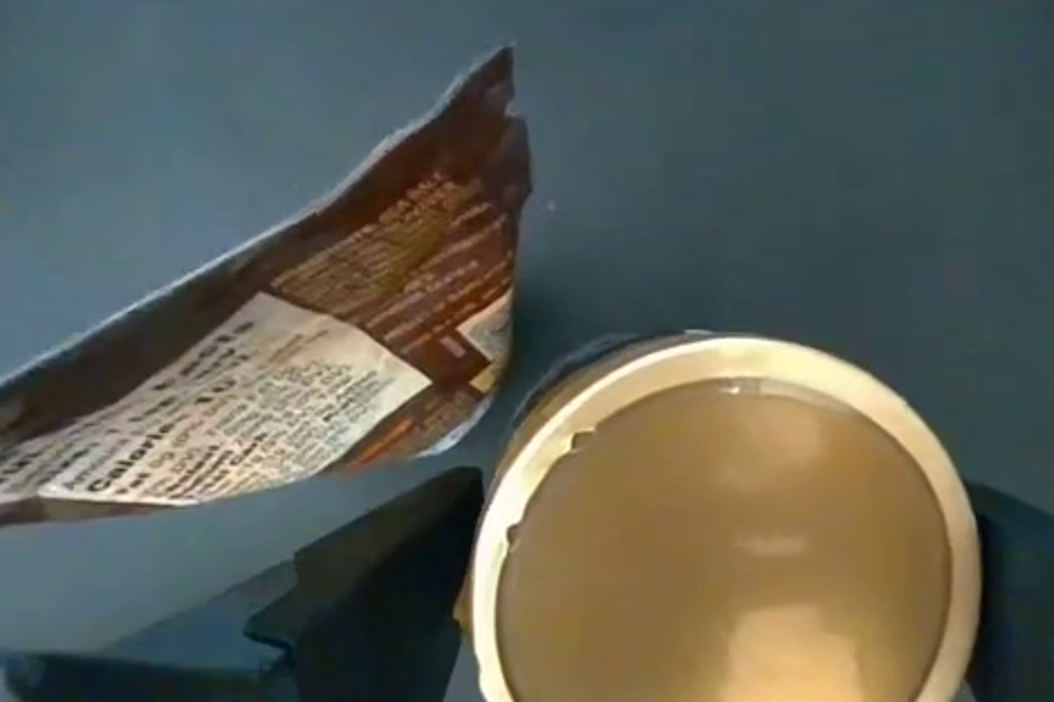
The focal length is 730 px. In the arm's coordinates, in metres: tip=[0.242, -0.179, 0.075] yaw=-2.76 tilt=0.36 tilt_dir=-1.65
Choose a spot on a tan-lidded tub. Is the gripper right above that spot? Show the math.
Tan-lidded tub: pixel (723, 559)
Where the gripper would land: (694, 510)
Error right in the picture ≈ -0.004 m
Error up in the picture ≈ 0.000 m
Picture right, in the arm's axes = (cos(yaw), sin(yaw)) = (cos(-2.76), sin(-2.76)) = (-0.928, -0.372)
Picture up, in the arm's axes = (-sin(yaw), cos(yaw)) = (0.372, -0.928)
Move = error right × picture right + error up × picture up = -0.004 × (-0.928, -0.372) + 0.000 × (0.372, -0.928) = (0.004, 0.001) m
Target = tip + move = (0.242, -0.179) + (0.004, 0.001) = (0.246, -0.178) m
Length of the move = √(0.004² + 0.001²) = 0.004 m
Lined up (within 0.02 m)? 0.004 < 0.02, so yes
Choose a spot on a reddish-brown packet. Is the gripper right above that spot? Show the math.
Reddish-brown packet: pixel (241, 400)
Where the gripper would land: (694, 510)
Error right in the picture ≈ -0.062 m
Error up in the picture ≈ 0.017 m
Picture right, in the arm's axes = (cos(yaw), sin(yaw)) = (cos(-2.76), sin(-2.76)) = (-0.928, -0.372)
Picture up, in the arm's axes = (-sin(yaw), cos(yaw)) = (0.372, -0.928)
Move = error right × picture right + error up × picture up = -0.062 × (-0.928, -0.372) + 0.017 × (0.372, -0.928) = (0.064, 0.007) m
Target = tip + move = (0.242, -0.179) + (0.064, 0.007) = (0.306, -0.172) m
Length of the move = √(0.064² + 0.007²) = 0.064 m
Lined up (within 0.02 m)? 0.064 ≥ 0.02, so no
